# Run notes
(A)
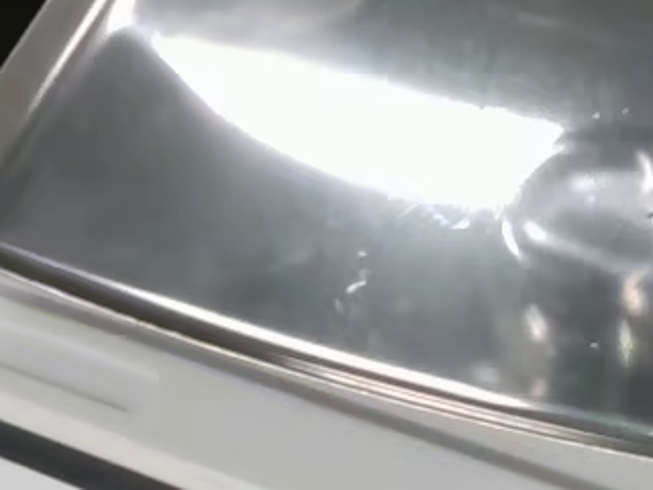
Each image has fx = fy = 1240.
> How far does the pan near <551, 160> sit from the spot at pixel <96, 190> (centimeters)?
8.1 cm
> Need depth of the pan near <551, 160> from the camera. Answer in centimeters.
21.1 cm
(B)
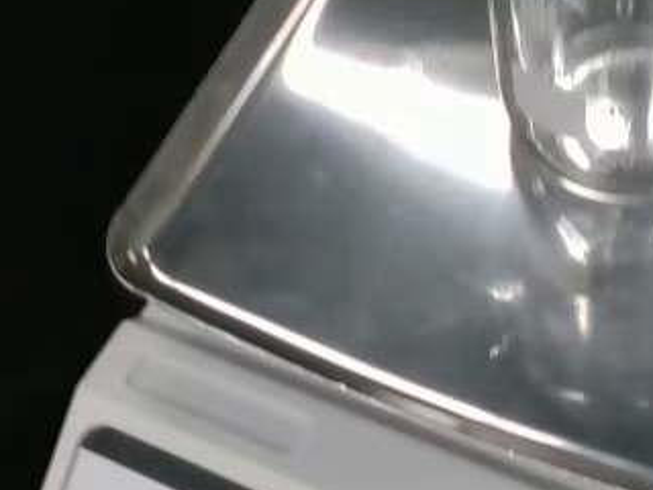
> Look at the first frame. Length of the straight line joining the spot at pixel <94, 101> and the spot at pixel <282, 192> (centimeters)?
4.4 cm
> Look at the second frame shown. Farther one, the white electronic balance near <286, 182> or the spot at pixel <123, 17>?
the spot at pixel <123, 17>
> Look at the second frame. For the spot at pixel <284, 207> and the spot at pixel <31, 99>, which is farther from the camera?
the spot at pixel <31, 99>
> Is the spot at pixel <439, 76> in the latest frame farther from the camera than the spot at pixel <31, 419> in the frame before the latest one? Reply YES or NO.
YES
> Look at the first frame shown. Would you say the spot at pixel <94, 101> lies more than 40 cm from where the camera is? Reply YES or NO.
NO
